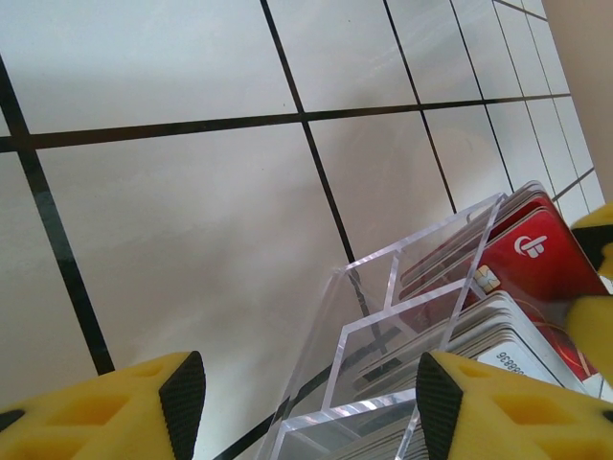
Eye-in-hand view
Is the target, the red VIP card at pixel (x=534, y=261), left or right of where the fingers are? right
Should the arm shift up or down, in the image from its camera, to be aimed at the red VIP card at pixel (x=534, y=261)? up
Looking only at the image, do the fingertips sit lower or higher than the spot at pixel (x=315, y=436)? higher
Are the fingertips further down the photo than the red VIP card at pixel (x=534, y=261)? yes
